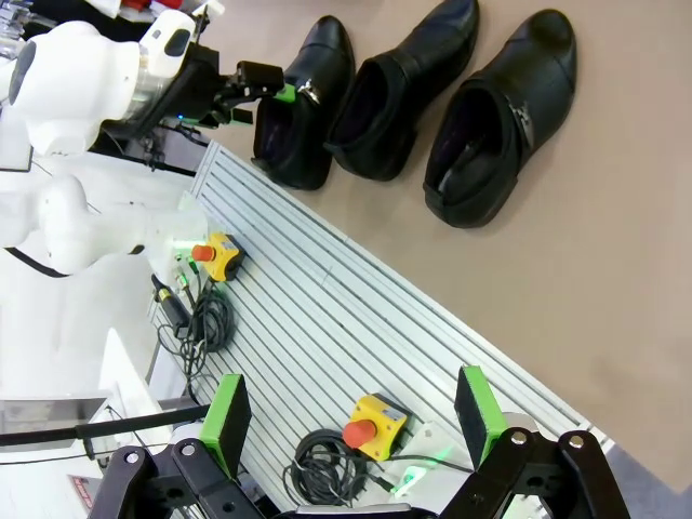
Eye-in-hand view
Operator: Need depth of the aluminium rail near (357, 314) from the camera. (in m) Round it.
Robot: approx. 0.66 m
Operator: Report the depth value at the spot at (97, 64). (in m) Round it.
Robot: approx. 0.28 m
Operator: From where this photo was taken, how far away is the spot at (283, 66) (m)? Round it.
Robot: approx. 0.60 m
Operator: Out of the spot at (237, 150) and the spot at (616, 58), which one is the farther away?
Robot: the spot at (237, 150)
Operator: What's the camera-distance offset of the spot at (407, 411) beyond the spot at (657, 199) (m)? Round it.
Robot: approx. 0.30 m
Operator: How far off is the spot at (407, 411) from the aluminium rail near (357, 314) (m)? Round it.
Robot: approx. 0.18 m
Operator: Tell me how far into the scene the spot at (376, 483) sits, measured from the camera. (in m) Round it.
Robot: approx. 0.58 m
